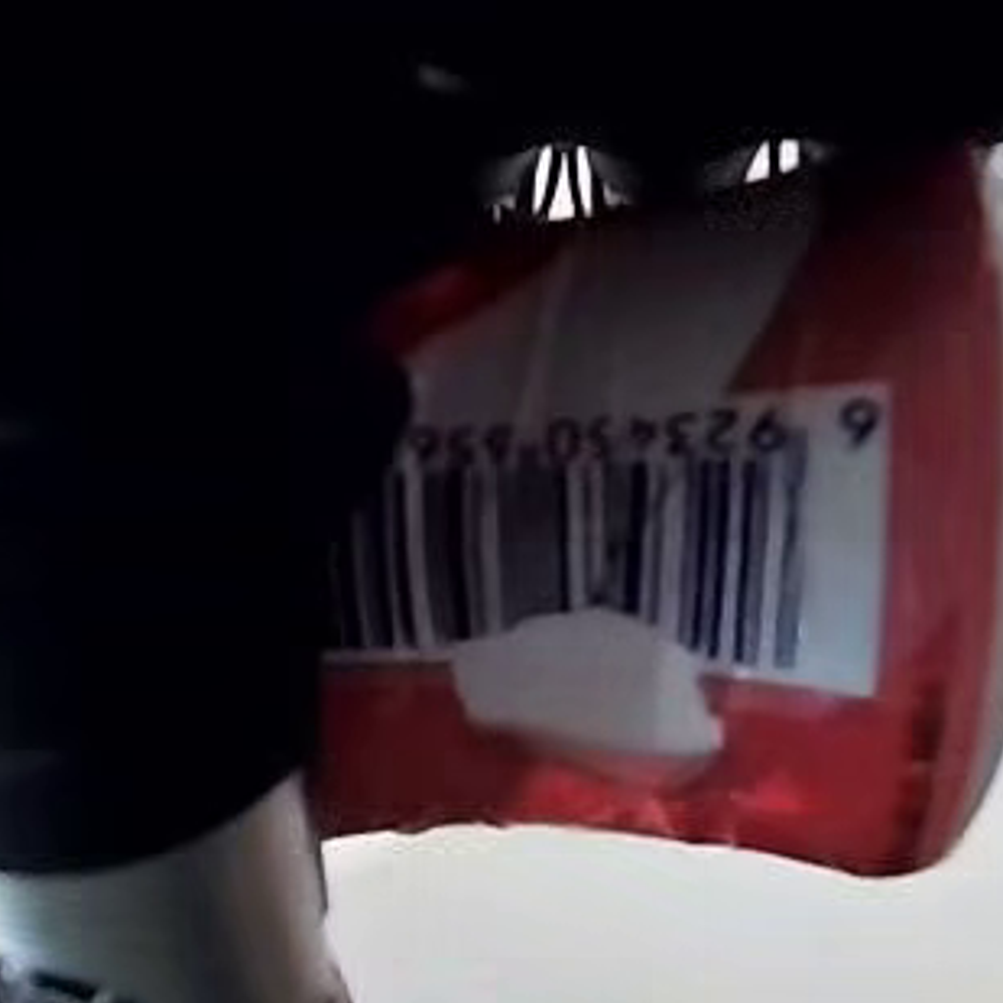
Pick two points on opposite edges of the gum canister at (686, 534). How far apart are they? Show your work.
True span ≈ 5.0 cm
Opposite edges: (663, 836), (714, 192)
Apparent span = √((714 - 663)² + (836 - 192)²) = 646 px
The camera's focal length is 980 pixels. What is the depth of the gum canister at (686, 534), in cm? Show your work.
Depth = focal length × true span / apparent span = 980 × 5.0 / 646 = 7.6 cm
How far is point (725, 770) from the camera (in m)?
0.078
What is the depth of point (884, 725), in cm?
7.3
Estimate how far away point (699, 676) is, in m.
0.077
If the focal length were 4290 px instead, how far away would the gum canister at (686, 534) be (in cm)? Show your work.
Depth = focal length × true span / apparent span = 4290 × 5.0 / 646 = 33.2 cm
